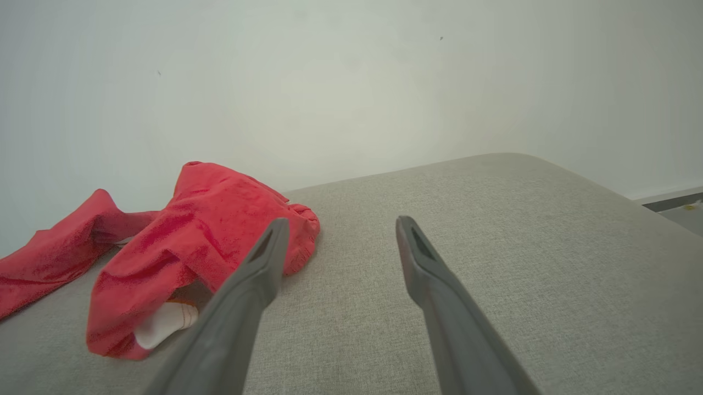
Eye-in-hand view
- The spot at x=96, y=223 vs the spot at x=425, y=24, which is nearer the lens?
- Closer: the spot at x=96, y=223
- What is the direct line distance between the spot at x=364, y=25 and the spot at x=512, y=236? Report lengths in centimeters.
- Looks like 49.0 centimeters.
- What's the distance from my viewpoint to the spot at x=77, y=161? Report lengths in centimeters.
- I'd say 61.3 centimeters.
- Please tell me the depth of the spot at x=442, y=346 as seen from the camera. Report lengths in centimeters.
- That's 6.4 centimeters.
